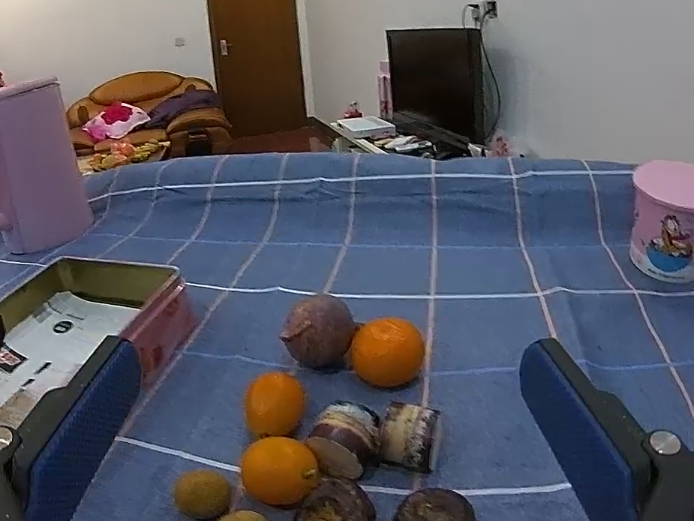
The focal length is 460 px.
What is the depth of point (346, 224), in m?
0.491
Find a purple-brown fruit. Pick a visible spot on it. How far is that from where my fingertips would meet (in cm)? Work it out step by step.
Where the fingertips would meet: pixel (332, 334), depth ≈ 12.9 cm
Purple-brown fruit: pixel (321, 326), depth ≈ 27.6 cm
Forward = object depth − fingertip depth = 27.6 − 12.9 = 14.7 cm
Right of the fingertips ≈ -0.6 cm
Down from the fingertips ≈ 3.6 cm
Straight-line distance = √(forward² + right² + down²) = √(14.7² + (-0.6)² + 3.6²) = 15.1 cm
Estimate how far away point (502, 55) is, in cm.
161.3
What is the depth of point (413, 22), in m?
2.250
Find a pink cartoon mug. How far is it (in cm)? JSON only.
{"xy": [688, 214], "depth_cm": 29.7}
